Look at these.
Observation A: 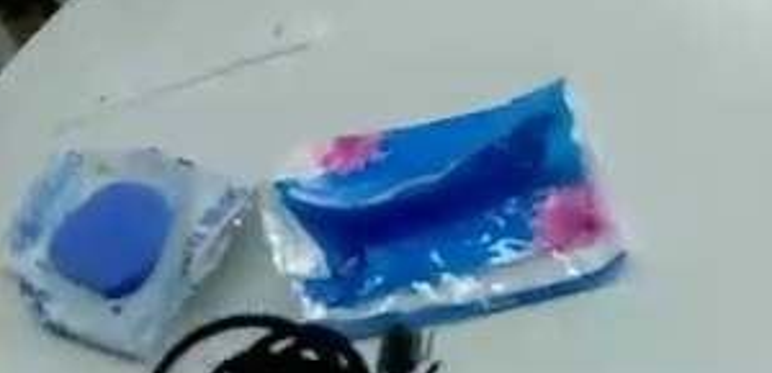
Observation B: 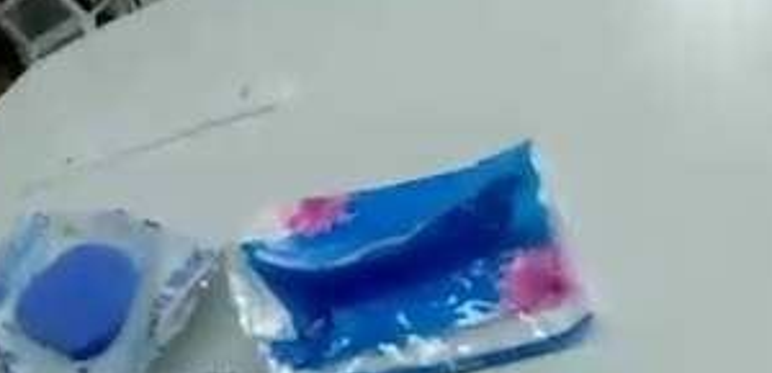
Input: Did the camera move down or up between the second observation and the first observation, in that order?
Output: down
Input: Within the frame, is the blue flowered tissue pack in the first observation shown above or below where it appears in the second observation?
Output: above
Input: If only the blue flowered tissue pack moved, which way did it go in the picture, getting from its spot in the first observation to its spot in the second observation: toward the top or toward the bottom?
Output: toward the bottom
